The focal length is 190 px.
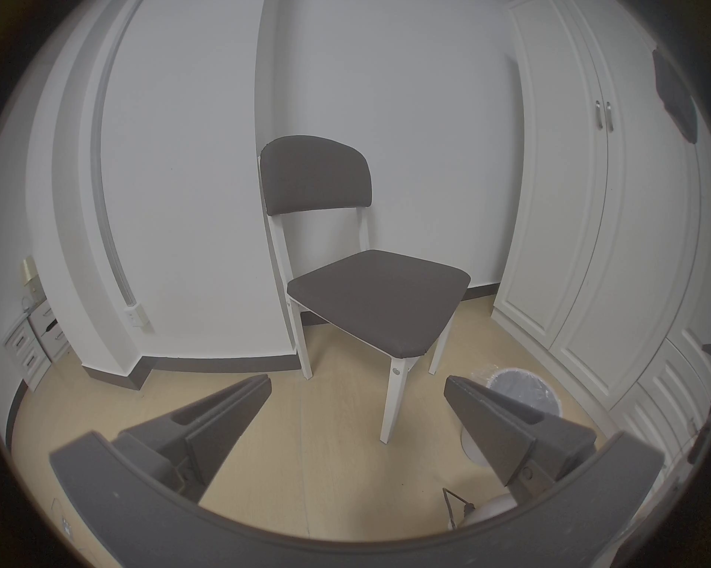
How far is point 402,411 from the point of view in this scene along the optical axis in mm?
568

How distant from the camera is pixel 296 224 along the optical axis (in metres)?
0.763

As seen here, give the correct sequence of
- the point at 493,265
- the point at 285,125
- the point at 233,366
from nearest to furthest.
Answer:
1. the point at 285,125
2. the point at 233,366
3. the point at 493,265

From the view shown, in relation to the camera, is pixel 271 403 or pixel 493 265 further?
pixel 493 265

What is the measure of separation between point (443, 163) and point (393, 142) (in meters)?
0.259

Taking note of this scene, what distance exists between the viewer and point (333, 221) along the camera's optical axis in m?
0.791

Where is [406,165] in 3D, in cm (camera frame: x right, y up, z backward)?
(22.0, 51.1, -73.1)

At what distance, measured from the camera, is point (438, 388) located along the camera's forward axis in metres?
0.637

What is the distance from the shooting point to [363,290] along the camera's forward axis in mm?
425

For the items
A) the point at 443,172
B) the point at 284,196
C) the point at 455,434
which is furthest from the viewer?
the point at 443,172

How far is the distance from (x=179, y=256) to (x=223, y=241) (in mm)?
171

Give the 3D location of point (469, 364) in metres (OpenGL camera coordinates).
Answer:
(0.491, -0.348, -0.717)

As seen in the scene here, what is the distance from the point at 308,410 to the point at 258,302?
1.334 ft

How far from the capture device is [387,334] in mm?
295

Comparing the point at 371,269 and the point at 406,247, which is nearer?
the point at 371,269

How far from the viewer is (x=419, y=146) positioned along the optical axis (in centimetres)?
69.9

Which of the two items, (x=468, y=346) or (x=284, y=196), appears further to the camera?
(x=468, y=346)

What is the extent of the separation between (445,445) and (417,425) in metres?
0.113

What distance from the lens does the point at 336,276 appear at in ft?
1.619

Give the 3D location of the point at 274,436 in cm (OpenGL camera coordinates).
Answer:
(-25.8, -48.9, -48.3)

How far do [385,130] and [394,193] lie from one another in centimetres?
27.6

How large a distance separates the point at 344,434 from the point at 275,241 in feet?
1.988

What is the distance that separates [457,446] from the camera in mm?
433
